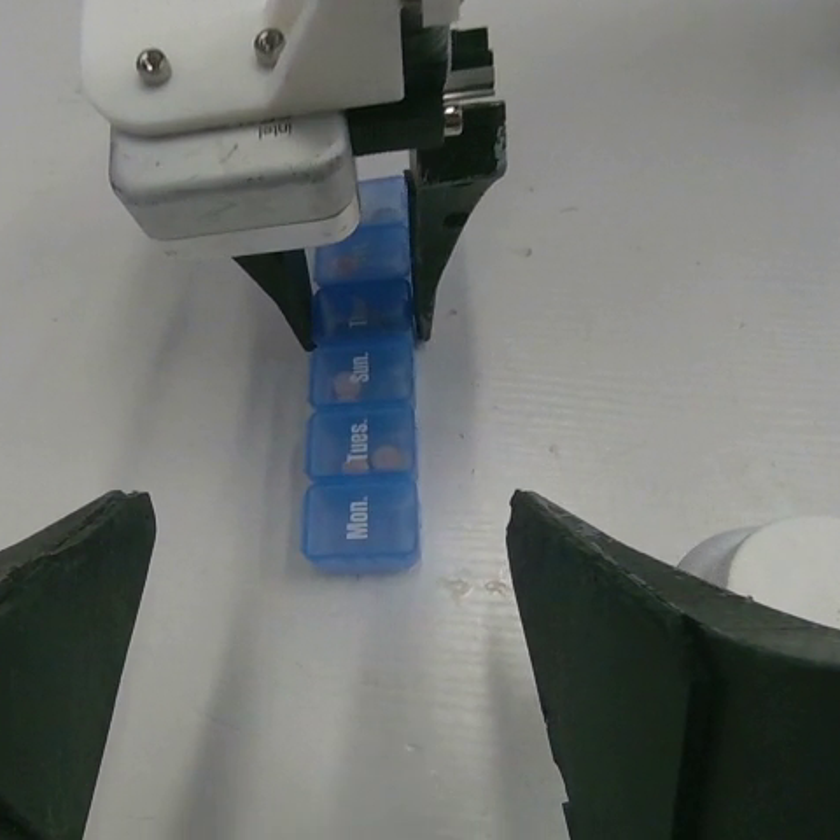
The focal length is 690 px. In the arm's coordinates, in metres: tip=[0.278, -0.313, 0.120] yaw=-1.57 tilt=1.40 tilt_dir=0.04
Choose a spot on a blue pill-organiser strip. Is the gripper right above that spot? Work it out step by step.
Blue pill-organiser strip: pixel (361, 464)
Where the gripper would land: (390, 622)
Gap right in the image ≈ -0.005 m
Gap up in the image ≈ 0.048 m
Image right, in the arm's axes = (cos(yaw), sin(yaw)) = (cos(-1.57), sin(-1.57)) = (0.001, -1.000)
Image up, in the arm's axes = (-sin(yaw), cos(yaw)) = (1.000, 0.001)
Move = gap right × image right + gap up × image up = -0.005 × (0.001, -1.000) + 0.048 × (1.000, 0.001) = (0.048, 0.005) m
Target = tip + move = (0.278, -0.313) + (0.048, 0.005) = (0.326, -0.308) m
Length of the move = √(0.048² + 0.005²) = 0.048 m
Lined up (within 0.02 m)? 0.048 ≥ 0.02, so no
